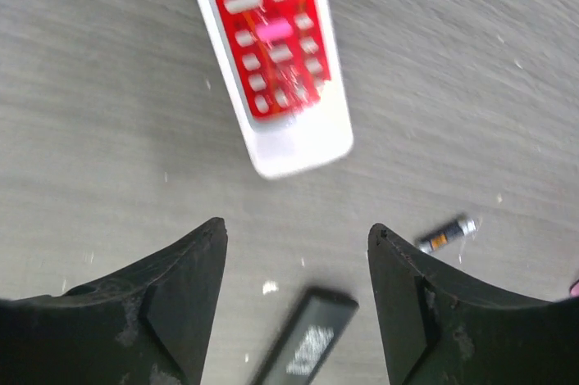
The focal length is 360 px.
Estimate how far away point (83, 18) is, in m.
0.147
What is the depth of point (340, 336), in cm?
26.5
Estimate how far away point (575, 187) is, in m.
0.264
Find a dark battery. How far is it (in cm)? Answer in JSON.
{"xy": [461, 227], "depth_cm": 24.2}
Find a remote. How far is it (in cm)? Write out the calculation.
Position in the image: (271, 32)
Opposite edges: (227, 88), (337, 55)
Size in pixels = √((337 − 227)² + (88 − 55)²) = 115 px
Physical size ≈ 5.3 cm
Distance = focal length × physical size / size in pixels = 360 × 5.3 / 115 = 16.6 cm
